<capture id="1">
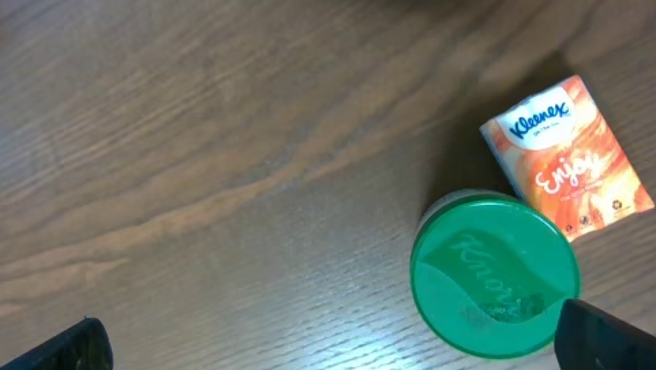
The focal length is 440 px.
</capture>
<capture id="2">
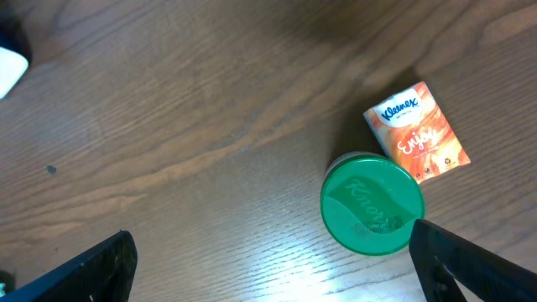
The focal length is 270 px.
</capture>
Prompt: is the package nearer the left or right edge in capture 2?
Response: right

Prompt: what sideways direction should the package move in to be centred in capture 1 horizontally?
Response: left

